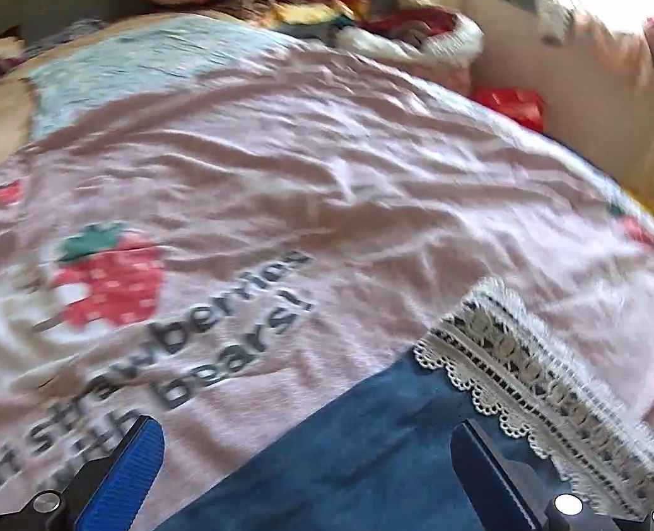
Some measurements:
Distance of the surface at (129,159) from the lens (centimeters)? 33.7 cm
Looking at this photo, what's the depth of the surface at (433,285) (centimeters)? 23.4 cm
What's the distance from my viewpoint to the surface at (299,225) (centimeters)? 27.0 cm
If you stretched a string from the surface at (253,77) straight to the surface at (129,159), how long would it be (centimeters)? 21.9 cm
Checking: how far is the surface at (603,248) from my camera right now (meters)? 0.277 m
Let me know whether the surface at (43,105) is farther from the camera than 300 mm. Yes
